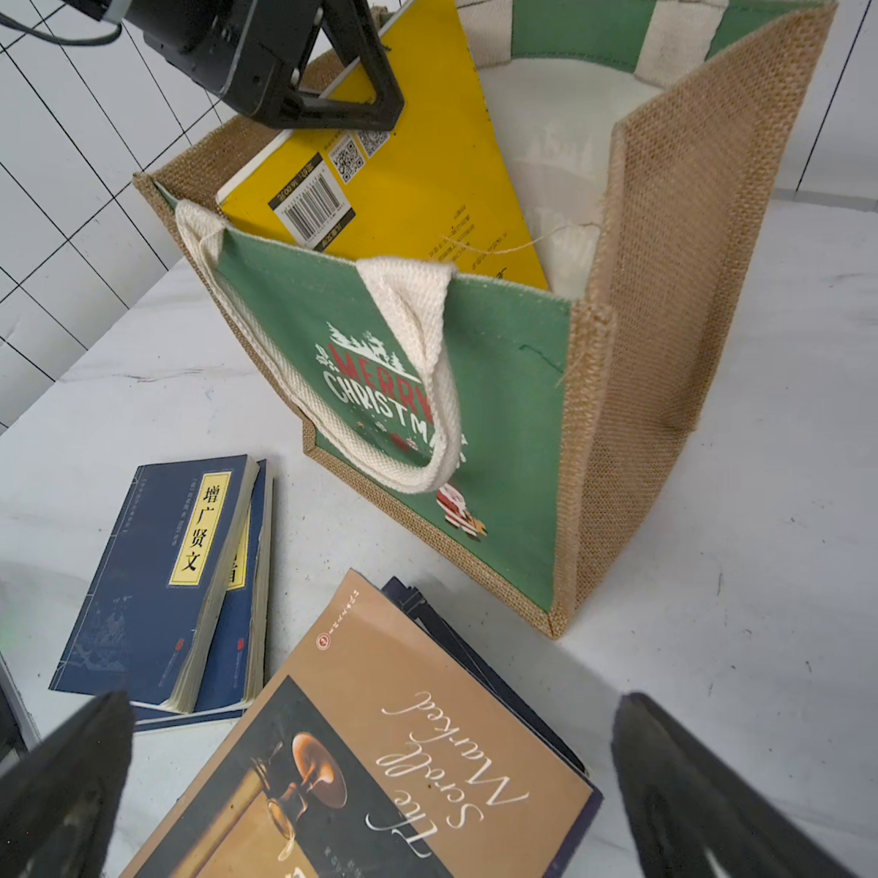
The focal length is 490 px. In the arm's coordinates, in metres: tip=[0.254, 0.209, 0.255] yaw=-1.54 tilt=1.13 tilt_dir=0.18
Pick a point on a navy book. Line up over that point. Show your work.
Navy book: at (143, 632)
Spot straight below the gripper: (476, 787)
Error right in the picture ~ -0.239 m
Error up in the picture ~ 0.094 m
Picture right, in the arm's axes = (cos(yaw), sin(yaw)) = (cos(-1.54), sin(-1.54)) = (0.031, -1.000)
Picture up, in the arm's axes = (-sin(yaw), cos(yaw)) = (1.000, 0.031)
Move = error right * picture right + error up * picture up = -0.239 * (0.031, -1.000) + 0.094 * (1.000, 0.031) = (0.087, 0.242) m
Goal = tip + move = (0.254, 0.209) + (0.087, 0.242) = (0.341, 0.451) m
Distance to move = sqrt(0.087**2 + 0.242**2) = 0.257 m
Lined up before the move (within 0.02 m)? 0.257 >= 0.02, so no
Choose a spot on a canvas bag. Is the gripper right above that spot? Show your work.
Canvas bag: at (500, 407)
Spot straight below the gripper: (476, 787)
Error right in the picture ~ 0.035 m
Error up in the picture ~ 0.110 m
Picture right, in the arm's axes = (cos(yaw), sin(yaw)) = (cos(-1.54), sin(-1.54)) = (0.031, -1.000)
Picture up, in the arm's axes = (-sin(yaw), cos(yaw)) = (1.000, 0.031)
Move = error right * picture right + error up * picture up = 0.035 * (0.031, -1.000) + 0.110 * (1.000, 0.031) = (0.111, -0.032) m
Goal = tip + move = (0.254, 0.209) + (0.111, -0.032) = (0.365, 0.177) m
Distance to move = sqrt(0.111**2 + (-0.032)**2) = 0.116 m
Lined up (within 0.02 m)? 0.116 >= 0.02, so no
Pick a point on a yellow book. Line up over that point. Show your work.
Yellow book: at (407, 193)
Spot straight below the gripper: (476, 787)
Error right in the picture ~ 0.005 m, ignoring height (the point only appears left of the landing spot because of the viewpoint)
Error up in the picture ~ 0.262 m
Picture right, in the arm's axes = (cos(yaw), sin(yaw)) = (cos(-1.54), sin(-1.54)) = (0.031, -1.000)
Picture up, in the arm's axes = (-sin(yaw), cos(yaw)) = (1.000, 0.031)
Move = error right * picture right + error up * picture up = 0.005 * (0.031, -1.000) + 0.262 * (1.000, 0.031) = (0.262, 0.003) m
Goal = tip + move = (0.254, 0.209) + (0.262, 0.003) = (0.516, 0.212) m
Distance to move = sqrt(0.262**2 + 0.003**2) = 0.262 m
Lined up before the move (within 0.02 m)? 0.262 >= 0.02, so no
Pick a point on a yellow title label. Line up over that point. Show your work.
Yellow title label: at (197, 543)
Spot straight below the gripper: (476, 787)
Error right in the picture ~ -0.207 m
Error up in the picture ~ 0.155 m
Picture right, in the arm's axes = (cos(yaw), sin(yaw)) = (cos(-1.54), sin(-1.54)) = (0.031, -1.000)
Picture up, in the arm's axes = (-sin(yaw), cos(yaw)) = (1.000, 0.031)
Move = error right * picture right + error up * picture up = -0.207 * (0.031, -1.000) + 0.155 * (1.000, 0.031) = (0.149, 0.212) m
Goal = tip + move = (0.254, 0.209) + (0.149, 0.212) = (0.403, 0.421) m
Distance to move = sqrt(0.149**2 + 0.212**2) = 0.259 m
Lined up before the move (within 0.02 m)? 0.259 >= 0.02, so no
